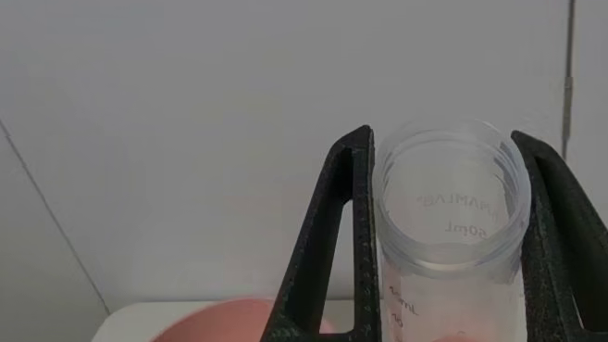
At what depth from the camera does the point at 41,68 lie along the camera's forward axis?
432mm

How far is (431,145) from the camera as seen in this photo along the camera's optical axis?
0.12 m

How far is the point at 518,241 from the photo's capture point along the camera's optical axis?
0.336 feet

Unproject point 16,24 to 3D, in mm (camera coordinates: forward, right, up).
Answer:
(416, -183, 95)

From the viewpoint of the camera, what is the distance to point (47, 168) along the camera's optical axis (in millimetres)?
485

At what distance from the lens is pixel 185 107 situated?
1.399ft

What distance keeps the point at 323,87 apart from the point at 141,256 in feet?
0.77

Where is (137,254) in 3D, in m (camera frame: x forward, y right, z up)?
(0.526, -0.136, -0.070)

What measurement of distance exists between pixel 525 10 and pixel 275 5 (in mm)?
149

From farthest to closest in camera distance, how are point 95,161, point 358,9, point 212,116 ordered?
1. point 95,161
2. point 212,116
3. point 358,9

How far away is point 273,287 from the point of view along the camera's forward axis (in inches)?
20.57

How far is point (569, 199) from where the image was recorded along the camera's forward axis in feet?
0.32

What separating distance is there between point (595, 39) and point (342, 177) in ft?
0.92

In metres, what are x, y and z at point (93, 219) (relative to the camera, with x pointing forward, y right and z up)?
(0.510, -0.166, -0.039)

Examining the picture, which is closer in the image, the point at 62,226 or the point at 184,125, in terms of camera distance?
the point at 184,125

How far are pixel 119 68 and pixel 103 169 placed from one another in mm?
92

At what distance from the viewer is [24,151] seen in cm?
47.9

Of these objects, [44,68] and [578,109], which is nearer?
[578,109]

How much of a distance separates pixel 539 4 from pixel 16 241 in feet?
1.50

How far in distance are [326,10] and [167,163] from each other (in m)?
0.17

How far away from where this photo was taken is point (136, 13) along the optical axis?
0.39m

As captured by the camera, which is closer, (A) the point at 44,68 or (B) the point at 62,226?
(A) the point at 44,68

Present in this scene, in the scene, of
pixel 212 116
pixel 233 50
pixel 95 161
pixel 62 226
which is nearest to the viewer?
pixel 233 50
